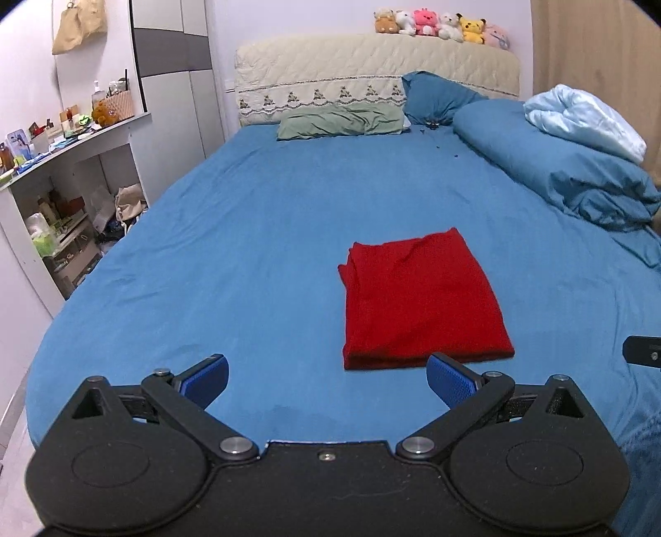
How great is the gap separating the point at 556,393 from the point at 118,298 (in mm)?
617

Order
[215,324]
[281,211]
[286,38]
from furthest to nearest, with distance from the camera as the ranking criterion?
[286,38]
[281,211]
[215,324]

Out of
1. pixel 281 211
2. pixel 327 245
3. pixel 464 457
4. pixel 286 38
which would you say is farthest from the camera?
pixel 286 38

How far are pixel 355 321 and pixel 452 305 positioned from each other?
0.140 metres

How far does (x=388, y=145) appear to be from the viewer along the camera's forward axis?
1.112m

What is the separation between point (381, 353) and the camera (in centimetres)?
35.2

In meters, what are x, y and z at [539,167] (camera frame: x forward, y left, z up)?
(0.631, -0.565, 0.312)

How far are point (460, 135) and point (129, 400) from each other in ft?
4.756

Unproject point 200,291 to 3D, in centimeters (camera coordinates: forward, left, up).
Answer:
(48.5, 21.7, -1.1)

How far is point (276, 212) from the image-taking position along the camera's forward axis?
696 millimetres

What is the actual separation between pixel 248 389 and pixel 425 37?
192.2 centimetres

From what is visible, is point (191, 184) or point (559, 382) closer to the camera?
point (559, 382)

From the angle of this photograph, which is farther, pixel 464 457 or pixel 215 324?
pixel 215 324

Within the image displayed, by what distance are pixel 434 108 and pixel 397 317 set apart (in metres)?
1.448

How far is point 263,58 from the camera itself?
1397 mm

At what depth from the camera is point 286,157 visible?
1037 mm

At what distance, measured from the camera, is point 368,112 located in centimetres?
128.9

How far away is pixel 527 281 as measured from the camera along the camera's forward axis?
1.434 ft

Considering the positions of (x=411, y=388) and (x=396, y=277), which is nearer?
(x=411, y=388)

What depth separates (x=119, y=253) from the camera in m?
0.589

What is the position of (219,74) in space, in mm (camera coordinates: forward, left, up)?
(1496, 686, 1318)

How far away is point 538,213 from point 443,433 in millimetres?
751

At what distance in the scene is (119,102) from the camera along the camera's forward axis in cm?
77.2
